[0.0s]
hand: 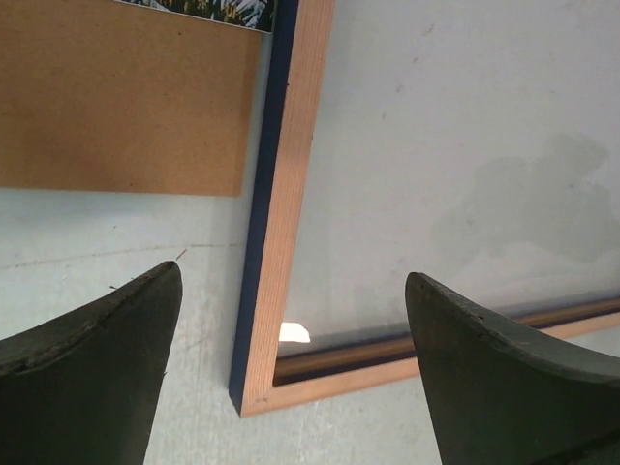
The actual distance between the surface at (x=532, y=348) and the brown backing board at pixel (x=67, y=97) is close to 152 millimeters.
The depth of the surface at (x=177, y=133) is 158 millimeters.
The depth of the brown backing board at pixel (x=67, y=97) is 136 millimeters.
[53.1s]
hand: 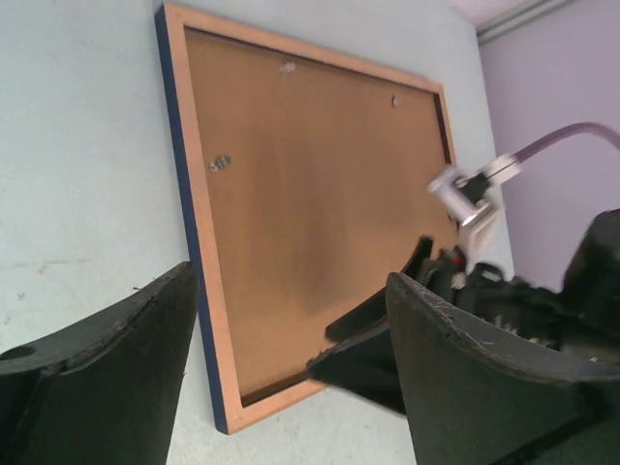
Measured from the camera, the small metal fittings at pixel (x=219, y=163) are 347 millimeters away.
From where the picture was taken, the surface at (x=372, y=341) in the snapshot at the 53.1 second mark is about 272 millimeters away.
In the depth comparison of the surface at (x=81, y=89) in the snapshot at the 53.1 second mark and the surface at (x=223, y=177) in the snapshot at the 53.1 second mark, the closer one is the surface at (x=81, y=89) in the snapshot at the 53.1 second mark.
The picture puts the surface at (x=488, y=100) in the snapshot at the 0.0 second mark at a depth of 236 millimeters.
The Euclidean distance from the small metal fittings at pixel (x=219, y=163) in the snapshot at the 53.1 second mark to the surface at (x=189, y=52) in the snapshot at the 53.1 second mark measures 93 millimeters.
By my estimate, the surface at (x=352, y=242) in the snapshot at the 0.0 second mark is 223 millimeters from the camera.
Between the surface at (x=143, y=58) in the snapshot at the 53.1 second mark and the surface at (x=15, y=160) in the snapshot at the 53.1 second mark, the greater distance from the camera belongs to the surface at (x=143, y=58) in the snapshot at the 53.1 second mark.
